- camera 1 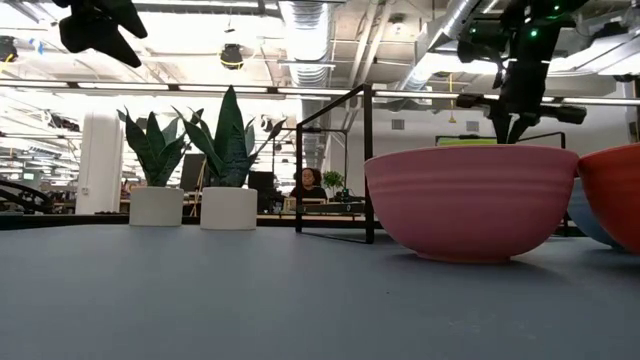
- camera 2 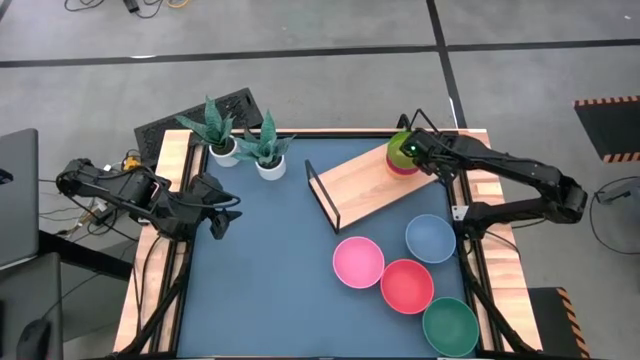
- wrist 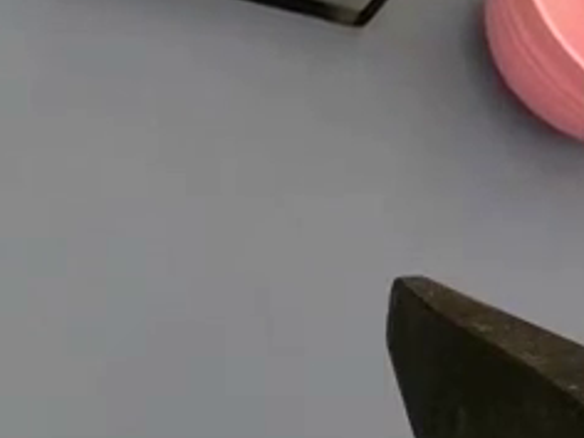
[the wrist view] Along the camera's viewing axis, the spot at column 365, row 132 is 40.4 centimeters out.
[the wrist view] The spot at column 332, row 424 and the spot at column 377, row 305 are 5.8 centimeters apart.
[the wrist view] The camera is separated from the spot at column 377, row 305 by 37.4 centimeters.
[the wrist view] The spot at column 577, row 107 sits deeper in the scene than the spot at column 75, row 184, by 7.2 centimeters.
